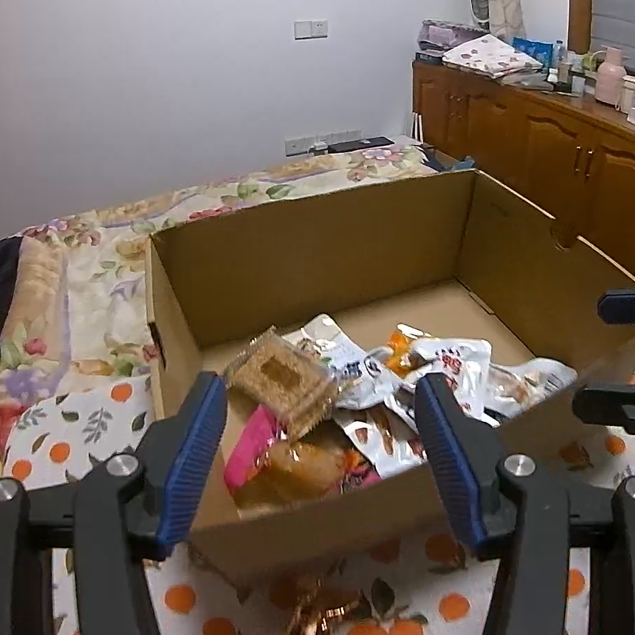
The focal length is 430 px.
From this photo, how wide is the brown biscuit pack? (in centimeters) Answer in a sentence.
It's about 5.0 cm across.
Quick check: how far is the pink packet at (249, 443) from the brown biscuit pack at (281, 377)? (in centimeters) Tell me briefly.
Close to 5.6 cm.
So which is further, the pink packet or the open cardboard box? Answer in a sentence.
The open cardboard box is more distant.
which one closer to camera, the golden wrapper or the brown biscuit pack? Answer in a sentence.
The nearer one is the golden wrapper.
